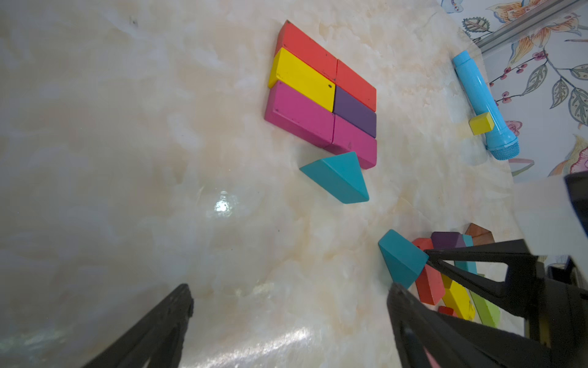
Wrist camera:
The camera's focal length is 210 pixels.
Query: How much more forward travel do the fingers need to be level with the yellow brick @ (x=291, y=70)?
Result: around 12.5 centimetres
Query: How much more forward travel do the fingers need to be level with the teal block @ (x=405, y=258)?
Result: around 8.1 centimetres
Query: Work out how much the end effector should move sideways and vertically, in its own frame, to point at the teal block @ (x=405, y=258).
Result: 10.9 centimetres to the right, then 6.4 centimetres down
